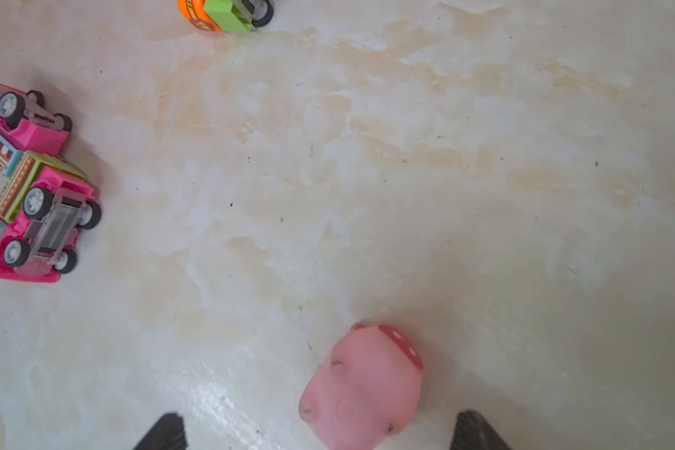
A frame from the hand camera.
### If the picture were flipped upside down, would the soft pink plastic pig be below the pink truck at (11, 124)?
no

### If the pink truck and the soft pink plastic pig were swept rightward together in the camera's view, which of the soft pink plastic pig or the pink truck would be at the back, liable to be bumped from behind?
the pink truck

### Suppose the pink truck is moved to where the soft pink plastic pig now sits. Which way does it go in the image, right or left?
right

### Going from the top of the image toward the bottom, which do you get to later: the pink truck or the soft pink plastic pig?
the soft pink plastic pig

